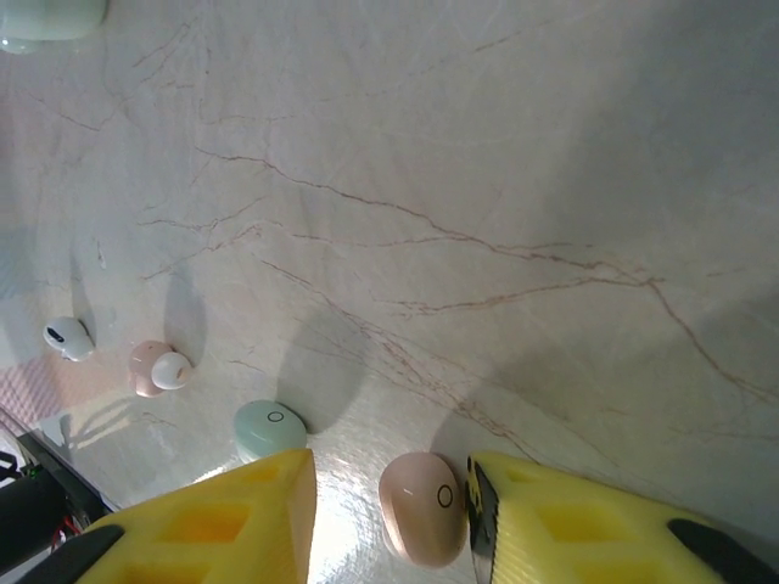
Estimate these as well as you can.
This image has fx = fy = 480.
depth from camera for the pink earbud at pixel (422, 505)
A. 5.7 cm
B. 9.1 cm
B
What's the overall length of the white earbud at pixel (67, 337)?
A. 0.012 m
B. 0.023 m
B
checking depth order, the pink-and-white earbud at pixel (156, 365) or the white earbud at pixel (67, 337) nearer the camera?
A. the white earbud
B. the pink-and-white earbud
B
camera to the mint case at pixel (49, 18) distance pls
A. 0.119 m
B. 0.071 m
A
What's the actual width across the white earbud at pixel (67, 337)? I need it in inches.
0.6 in
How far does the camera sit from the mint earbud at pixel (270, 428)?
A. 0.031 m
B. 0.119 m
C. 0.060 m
B
